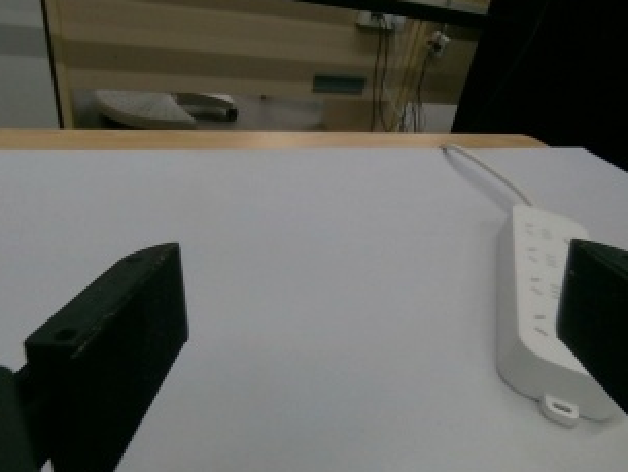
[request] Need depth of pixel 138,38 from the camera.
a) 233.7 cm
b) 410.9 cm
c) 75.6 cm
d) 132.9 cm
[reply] d) 132.9 cm
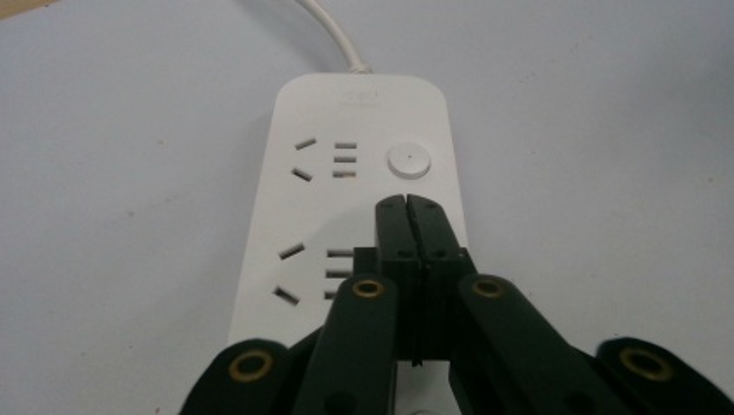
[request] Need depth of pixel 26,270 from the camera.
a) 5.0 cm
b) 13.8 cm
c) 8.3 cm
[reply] b) 13.8 cm
